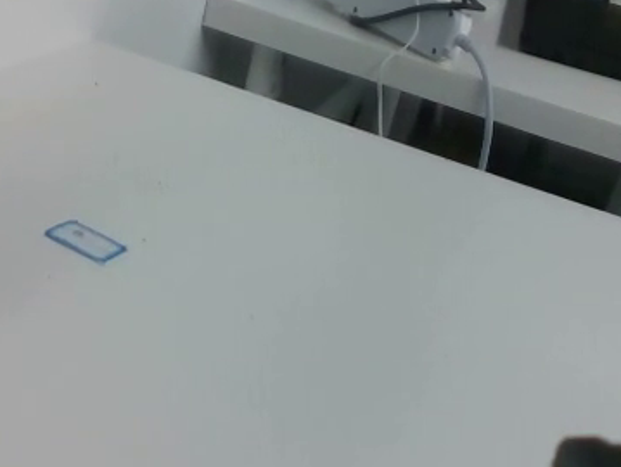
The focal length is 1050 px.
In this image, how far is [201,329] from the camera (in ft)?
1.742

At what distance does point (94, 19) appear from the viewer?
31.84 inches

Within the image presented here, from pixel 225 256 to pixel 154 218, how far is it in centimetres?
5.4

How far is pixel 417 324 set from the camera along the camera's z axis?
586 mm

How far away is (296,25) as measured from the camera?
973 mm

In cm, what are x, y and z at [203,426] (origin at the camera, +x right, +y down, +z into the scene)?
(-4.7, 8.5, 46.2)

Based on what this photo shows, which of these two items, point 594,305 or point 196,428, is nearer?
point 196,428

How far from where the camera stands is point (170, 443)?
0.447 m

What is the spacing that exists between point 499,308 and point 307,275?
11.7cm

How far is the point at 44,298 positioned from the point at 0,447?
11.7cm

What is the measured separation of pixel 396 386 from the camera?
52.6 centimetres

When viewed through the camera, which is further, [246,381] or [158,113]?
[158,113]

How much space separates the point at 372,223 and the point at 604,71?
0.462 meters

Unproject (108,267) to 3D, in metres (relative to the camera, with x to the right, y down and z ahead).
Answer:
(-0.109, 0.018, 0.566)

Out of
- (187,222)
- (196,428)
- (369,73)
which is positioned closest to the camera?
(196,428)

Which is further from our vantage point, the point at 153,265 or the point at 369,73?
the point at 369,73

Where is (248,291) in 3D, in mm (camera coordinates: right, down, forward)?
(-34, 32, 575)

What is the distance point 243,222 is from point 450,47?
384 mm

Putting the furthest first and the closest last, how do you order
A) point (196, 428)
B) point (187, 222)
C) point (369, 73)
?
point (369, 73)
point (187, 222)
point (196, 428)

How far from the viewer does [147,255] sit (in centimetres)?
58.8

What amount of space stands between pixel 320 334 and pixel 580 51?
24.06 inches

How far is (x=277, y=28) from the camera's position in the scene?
0.980m

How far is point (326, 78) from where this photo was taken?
40.21 inches
